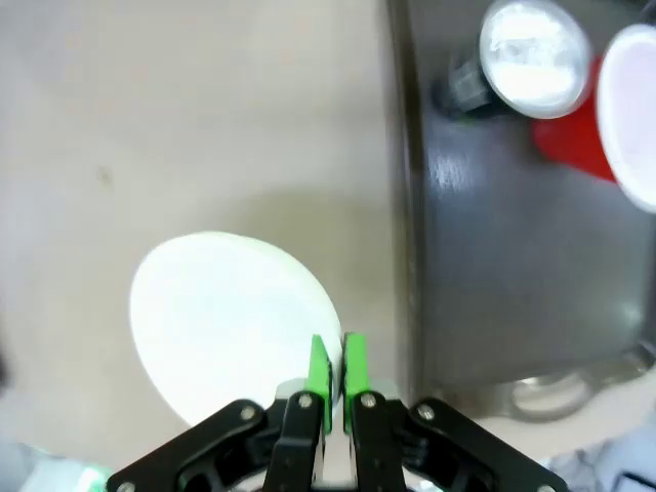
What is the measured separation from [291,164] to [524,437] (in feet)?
1.171

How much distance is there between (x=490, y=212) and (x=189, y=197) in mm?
227

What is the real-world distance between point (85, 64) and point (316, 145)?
21.3 cm

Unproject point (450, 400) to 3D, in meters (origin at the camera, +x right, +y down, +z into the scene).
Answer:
(0.108, 0.131, 0.303)

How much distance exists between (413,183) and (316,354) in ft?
0.538

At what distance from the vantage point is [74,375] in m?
0.321

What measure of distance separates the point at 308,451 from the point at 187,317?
0.106 meters

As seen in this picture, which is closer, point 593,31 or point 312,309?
point 312,309

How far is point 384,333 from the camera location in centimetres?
29.3

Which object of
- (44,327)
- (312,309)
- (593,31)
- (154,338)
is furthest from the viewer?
(44,327)

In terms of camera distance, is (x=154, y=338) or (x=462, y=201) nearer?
(x=154, y=338)

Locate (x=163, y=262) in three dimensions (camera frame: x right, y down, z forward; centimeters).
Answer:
(-7.4, 0.4, 15.6)

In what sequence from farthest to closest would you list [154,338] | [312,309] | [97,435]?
[97,435] → [154,338] → [312,309]

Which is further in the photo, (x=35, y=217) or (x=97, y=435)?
(x=97, y=435)

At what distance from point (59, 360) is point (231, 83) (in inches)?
13.12

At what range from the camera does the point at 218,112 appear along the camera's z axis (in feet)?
0.813

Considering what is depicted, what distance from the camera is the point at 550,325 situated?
286 millimetres

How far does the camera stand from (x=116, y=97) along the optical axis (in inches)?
9.62

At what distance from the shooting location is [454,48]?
0.226m

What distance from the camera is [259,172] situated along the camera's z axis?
10.25 inches

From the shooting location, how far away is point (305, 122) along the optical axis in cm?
24.9

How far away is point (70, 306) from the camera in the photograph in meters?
0.298

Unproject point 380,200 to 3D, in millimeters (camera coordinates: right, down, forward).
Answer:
(37, -38, 263)
